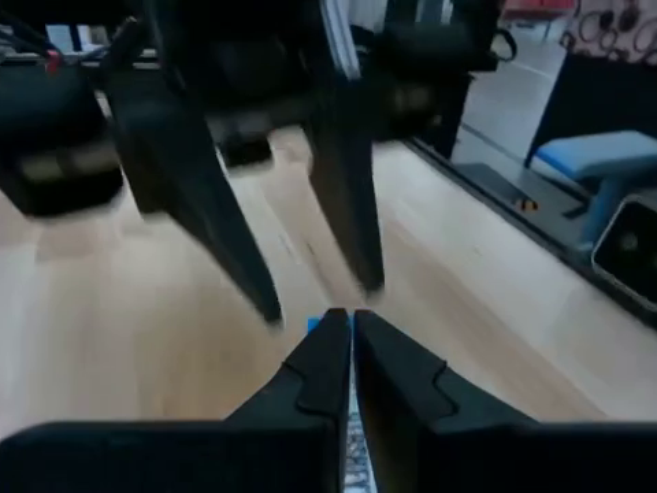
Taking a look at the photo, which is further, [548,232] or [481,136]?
[481,136]

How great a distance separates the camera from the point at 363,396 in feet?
0.292

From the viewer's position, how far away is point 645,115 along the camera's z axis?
1747mm

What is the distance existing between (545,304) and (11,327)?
24.9 centimetres

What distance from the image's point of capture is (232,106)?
6.43 inches

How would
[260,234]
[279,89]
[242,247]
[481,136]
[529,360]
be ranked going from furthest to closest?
[481,136] > [260,234] > [529,360] > [279,89] > [242,247]

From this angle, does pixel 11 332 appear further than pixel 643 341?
No

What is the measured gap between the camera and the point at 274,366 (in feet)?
0.590

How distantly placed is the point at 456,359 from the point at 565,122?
2.392 m

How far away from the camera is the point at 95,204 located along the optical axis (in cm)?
17.6

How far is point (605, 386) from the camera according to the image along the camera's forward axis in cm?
18.5

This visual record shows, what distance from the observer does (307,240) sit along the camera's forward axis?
257mm

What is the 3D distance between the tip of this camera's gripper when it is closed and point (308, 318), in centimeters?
9.6

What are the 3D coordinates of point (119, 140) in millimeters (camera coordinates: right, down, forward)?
(-68, -34, 141)

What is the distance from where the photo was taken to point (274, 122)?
176mm

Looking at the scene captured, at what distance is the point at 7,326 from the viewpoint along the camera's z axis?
18.4 cm

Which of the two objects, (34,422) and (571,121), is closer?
(34,422)

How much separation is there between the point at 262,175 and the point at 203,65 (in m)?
0.162

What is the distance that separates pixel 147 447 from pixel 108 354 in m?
0.164

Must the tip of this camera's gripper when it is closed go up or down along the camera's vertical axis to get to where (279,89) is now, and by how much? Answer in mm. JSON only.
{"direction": "up", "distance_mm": 80}

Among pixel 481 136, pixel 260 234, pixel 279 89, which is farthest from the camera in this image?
pixel 481 136

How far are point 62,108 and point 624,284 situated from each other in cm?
25.1

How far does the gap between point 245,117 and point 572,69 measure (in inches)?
95.42

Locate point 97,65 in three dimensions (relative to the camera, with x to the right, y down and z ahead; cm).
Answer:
(-23.9, -18.7, 44.7)

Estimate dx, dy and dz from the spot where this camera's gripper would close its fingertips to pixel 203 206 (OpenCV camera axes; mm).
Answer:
(-47, -33, 34)

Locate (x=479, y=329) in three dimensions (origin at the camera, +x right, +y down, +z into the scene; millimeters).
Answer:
(70, 38, 207)

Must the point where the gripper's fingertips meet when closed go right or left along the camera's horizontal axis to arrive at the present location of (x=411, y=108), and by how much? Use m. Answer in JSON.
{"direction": "right", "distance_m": 0.030}
